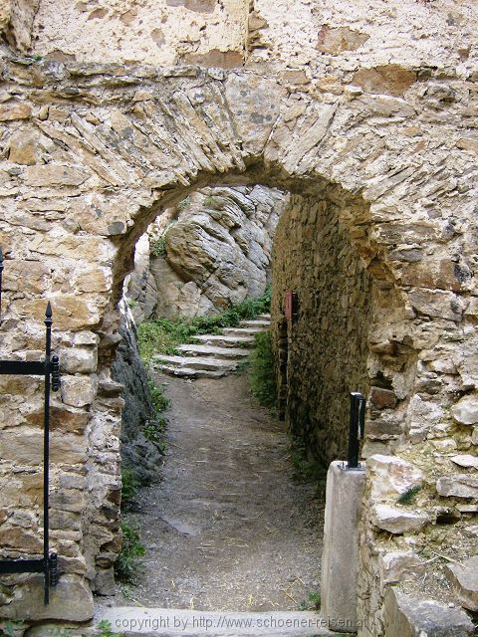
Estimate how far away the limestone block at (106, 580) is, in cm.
330.9
